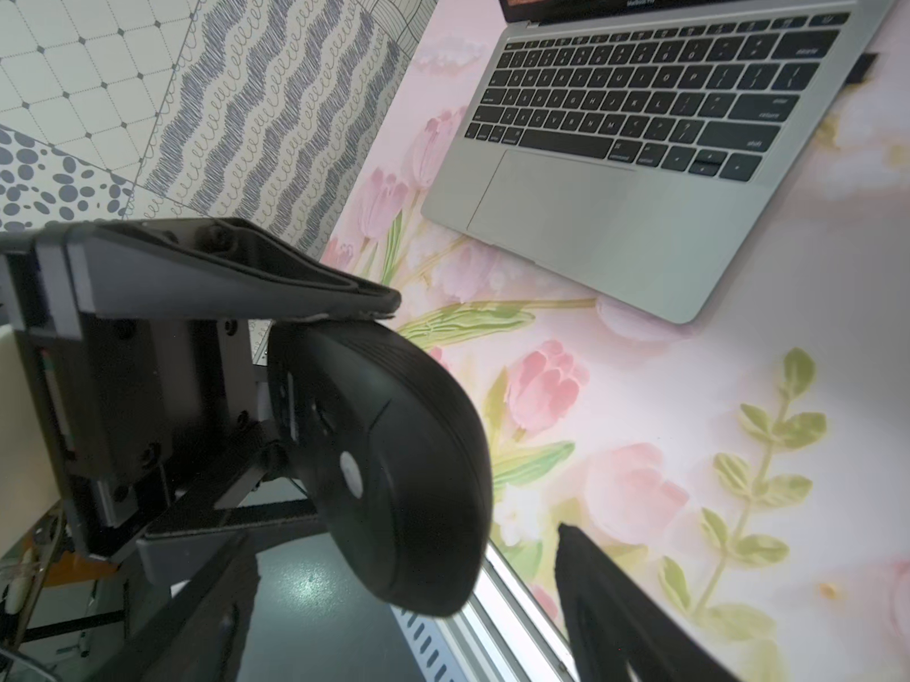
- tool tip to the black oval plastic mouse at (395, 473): 29 mm.
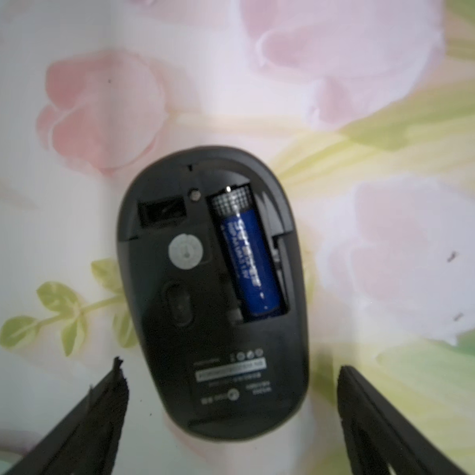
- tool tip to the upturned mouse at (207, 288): 37 mm.
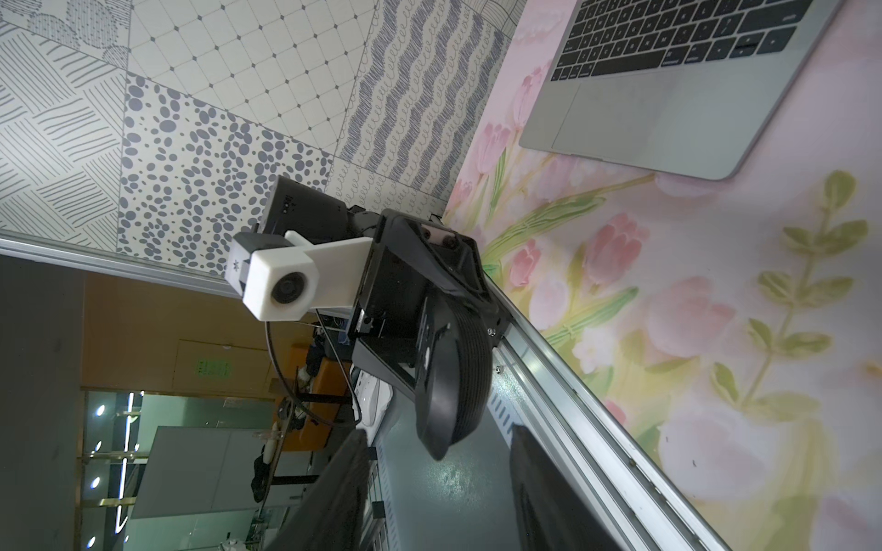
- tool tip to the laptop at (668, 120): 353 mm.
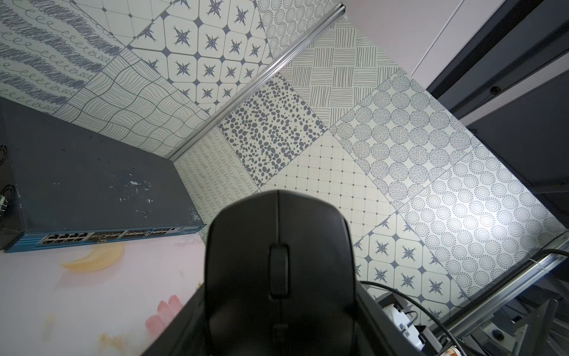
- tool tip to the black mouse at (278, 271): 30 mm.
